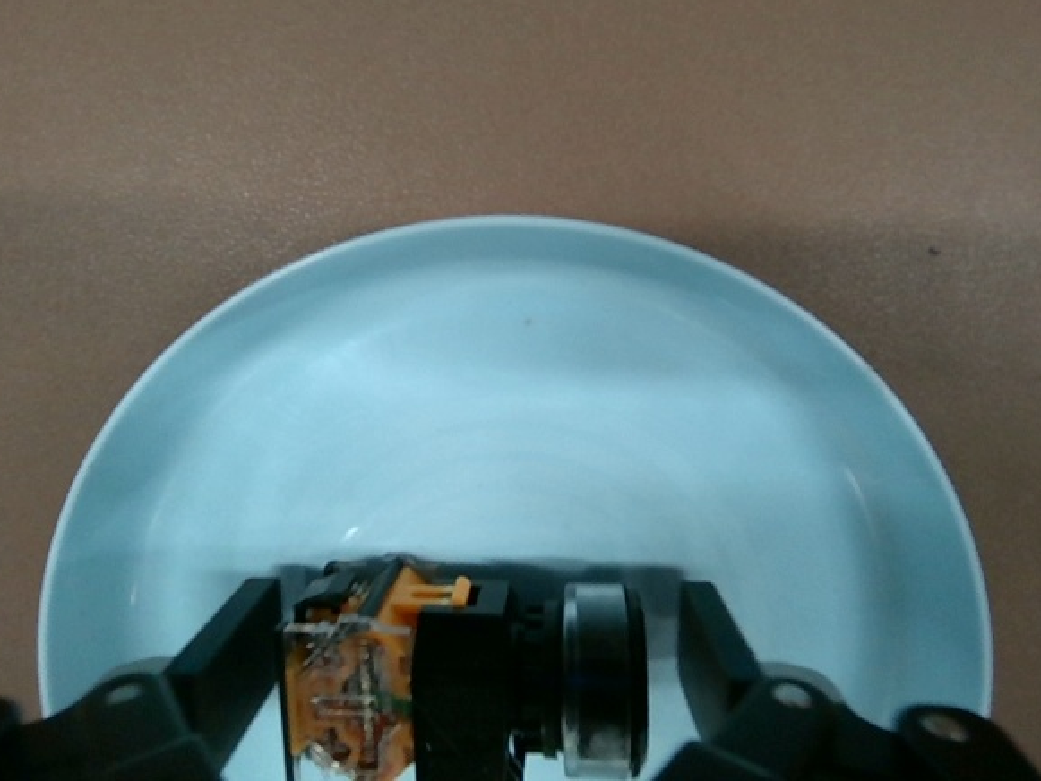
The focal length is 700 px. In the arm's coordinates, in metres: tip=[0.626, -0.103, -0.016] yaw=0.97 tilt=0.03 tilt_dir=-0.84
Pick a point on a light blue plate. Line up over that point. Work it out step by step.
Light blue plate: at (484, 387)
Where the gripper would land: (480, 621)
Gap right in the image ≈ 0.004 m
Gap up in the image ≈ 0.058 m
Image right, in the arm's axes = (cos(yaw), sin(yaw)) = (cos(0.97), sin(0.97)) = (0.565, 0.825)
Image up, in the arm's axes = (-sin(yaw), cos(yaw)) = (-0.825, 0.565)
Move = gap right * image right + gap up * image up = 0.004 * (0.565, 0.825) + 0.058 * (-0.825, 0.565) = (-0.046, 0.036) m
Target = tip + move = (0.626, -0.103) + (-0.046, 0.036) = (0.580, -0.067) m
Distance to move = sqrt((-0.046)^2 + 0.036^2) = 0.058 m
Lined up before moving (within 0.02 m)? 0.058 >= 0.02, so no
